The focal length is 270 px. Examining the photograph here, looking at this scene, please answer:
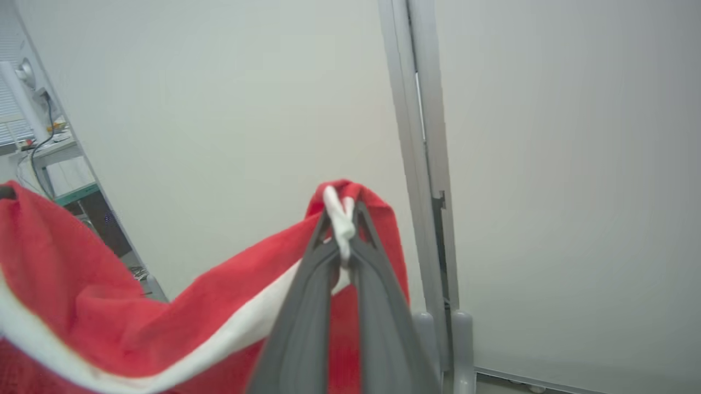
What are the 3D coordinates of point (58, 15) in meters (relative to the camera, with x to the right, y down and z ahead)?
(-0.737, -0.454, 0.628)

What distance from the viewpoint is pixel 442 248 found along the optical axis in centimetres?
49.0

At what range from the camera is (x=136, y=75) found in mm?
602

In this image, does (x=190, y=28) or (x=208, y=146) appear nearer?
(x=190, y=28)

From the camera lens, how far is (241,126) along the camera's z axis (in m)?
0.54

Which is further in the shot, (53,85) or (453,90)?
(53,85)

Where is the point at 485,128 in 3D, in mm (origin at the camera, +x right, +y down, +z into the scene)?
(200, -95, 387)

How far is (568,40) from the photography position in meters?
0.31

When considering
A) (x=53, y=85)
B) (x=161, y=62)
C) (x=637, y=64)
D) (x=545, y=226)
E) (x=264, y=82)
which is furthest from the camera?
(x=53, y=85)

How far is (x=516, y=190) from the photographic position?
1.327 ft

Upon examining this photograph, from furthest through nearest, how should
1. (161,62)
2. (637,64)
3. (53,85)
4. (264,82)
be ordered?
(53,85) > (161,62) > (264,82) > (637,64)

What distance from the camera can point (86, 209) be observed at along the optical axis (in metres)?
1.64

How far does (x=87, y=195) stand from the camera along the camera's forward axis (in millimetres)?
1648

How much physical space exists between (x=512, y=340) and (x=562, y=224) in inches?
10.64

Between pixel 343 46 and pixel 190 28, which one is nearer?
pixel 343 46

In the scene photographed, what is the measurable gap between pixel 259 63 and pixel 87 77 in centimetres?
57.5

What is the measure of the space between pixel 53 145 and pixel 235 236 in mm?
1125

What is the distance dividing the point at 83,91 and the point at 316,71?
0.74 meters

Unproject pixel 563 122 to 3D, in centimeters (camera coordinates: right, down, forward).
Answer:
(28.8, -9.4, 34.9)

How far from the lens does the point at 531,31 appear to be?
0.32 m

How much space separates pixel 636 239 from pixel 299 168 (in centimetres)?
55.1

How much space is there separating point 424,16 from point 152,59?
22.41 inches

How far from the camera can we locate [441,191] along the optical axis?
448 mm
